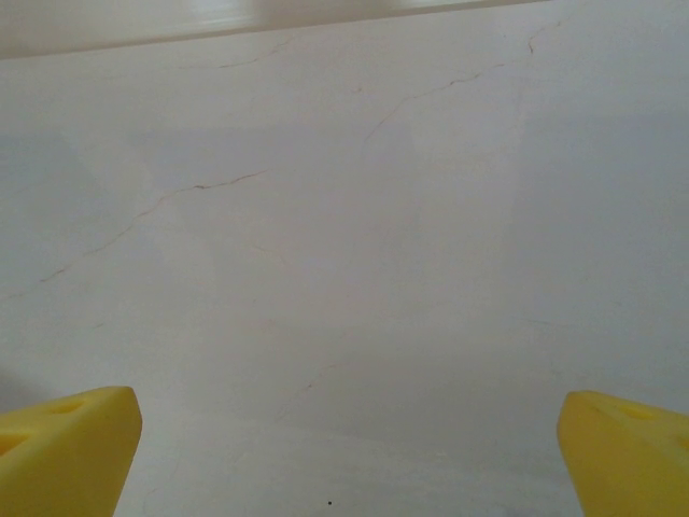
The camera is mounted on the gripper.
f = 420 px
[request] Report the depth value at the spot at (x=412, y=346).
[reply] About 17.6 centimeters.
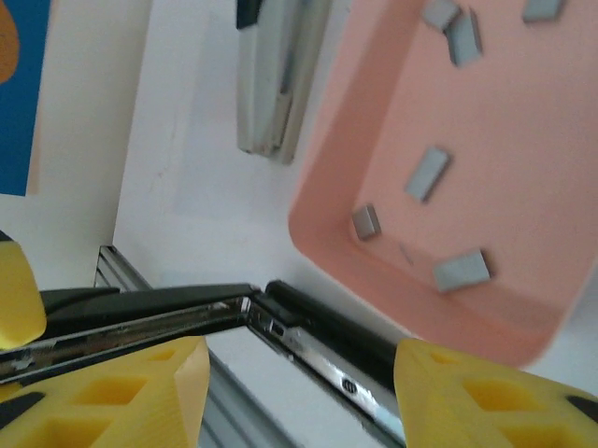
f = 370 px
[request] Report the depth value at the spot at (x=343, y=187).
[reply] About 20.8 centimeters.
